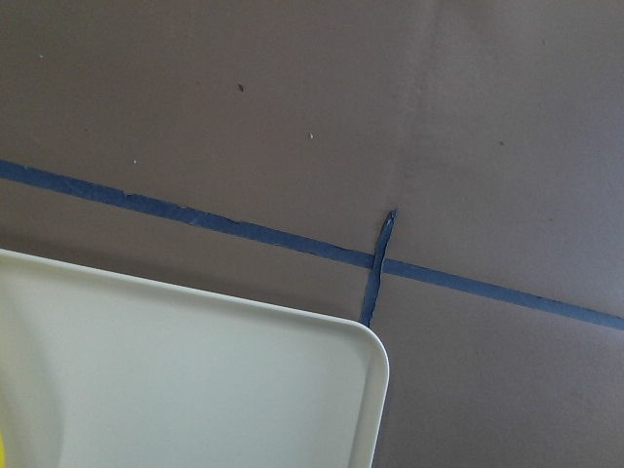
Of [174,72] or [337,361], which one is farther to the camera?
[337,361]

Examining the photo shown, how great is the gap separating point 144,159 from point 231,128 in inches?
2.21

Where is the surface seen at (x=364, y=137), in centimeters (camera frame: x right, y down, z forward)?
(3.5, -6.8, 31.1)

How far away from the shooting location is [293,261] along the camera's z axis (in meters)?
0.295

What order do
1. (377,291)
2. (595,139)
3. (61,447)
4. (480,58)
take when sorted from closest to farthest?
(61,447)
(377,291)
(480,58)
(595,139)

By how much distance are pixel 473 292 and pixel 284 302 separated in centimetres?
14.1

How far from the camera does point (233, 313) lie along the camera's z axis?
0.281m

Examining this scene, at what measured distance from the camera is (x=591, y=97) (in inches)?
14.41

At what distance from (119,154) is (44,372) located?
130 mm

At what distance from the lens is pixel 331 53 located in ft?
1.003

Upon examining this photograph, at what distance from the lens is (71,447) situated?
0.254 metres

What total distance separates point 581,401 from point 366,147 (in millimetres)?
263

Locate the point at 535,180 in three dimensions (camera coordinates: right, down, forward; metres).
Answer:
(0.172, -0.043, 0.349)

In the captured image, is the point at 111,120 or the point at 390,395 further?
the point at 390,395

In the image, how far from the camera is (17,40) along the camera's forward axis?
0.255m

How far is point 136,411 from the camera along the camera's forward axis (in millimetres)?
264

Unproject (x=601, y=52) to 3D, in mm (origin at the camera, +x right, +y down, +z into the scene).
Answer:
(237, -152, 370)

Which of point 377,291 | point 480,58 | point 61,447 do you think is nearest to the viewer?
point 61,447

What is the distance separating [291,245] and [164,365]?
106mm

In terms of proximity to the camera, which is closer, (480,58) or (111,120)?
(111,120)

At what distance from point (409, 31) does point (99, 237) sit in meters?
0.249

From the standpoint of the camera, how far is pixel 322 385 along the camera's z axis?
295 mm

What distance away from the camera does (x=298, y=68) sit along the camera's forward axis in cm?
29.9
